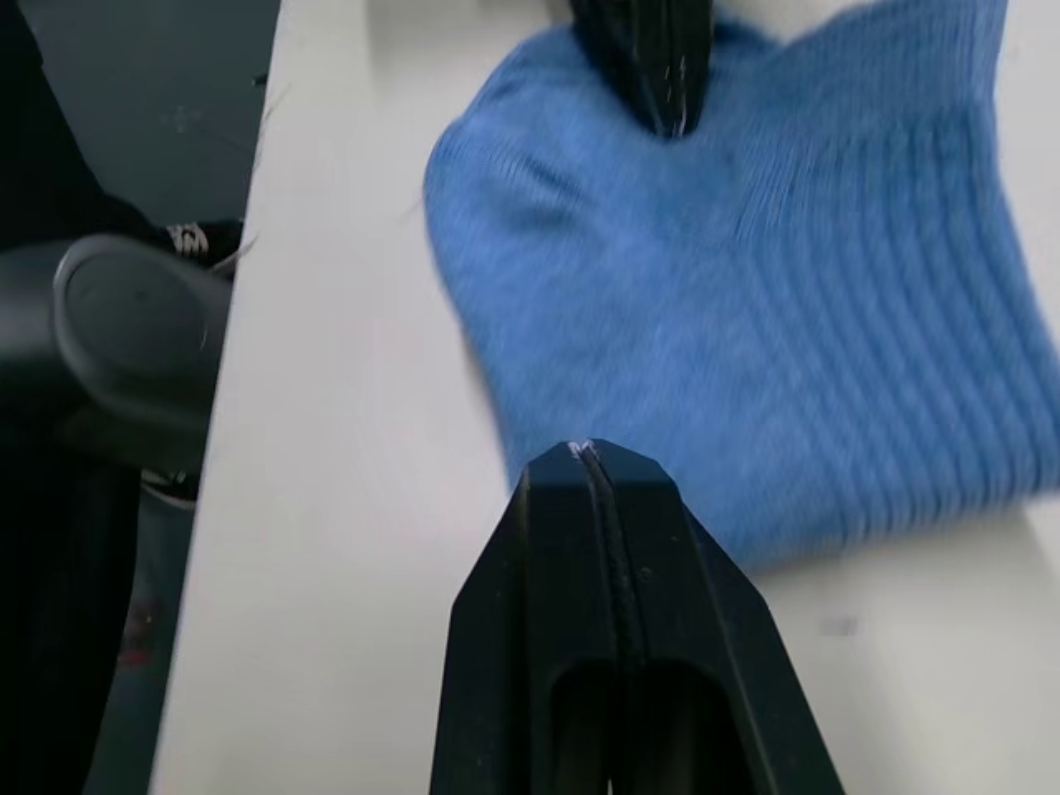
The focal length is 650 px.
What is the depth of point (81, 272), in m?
0.245
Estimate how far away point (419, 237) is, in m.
0.132
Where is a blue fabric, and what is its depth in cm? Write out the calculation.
Pixel: (779, 302)
Edge pixels: (465, 327), (1017, 244)
Apparent span = sqrt((1017 - 465)^2 + (327 - 244)^2) = 558 px
Physical span: about 9.2 cm
Depth = focal length * physical span / apparent span = 650 * 9.2 / 558 = 10.7 cm
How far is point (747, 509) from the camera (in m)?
0.095
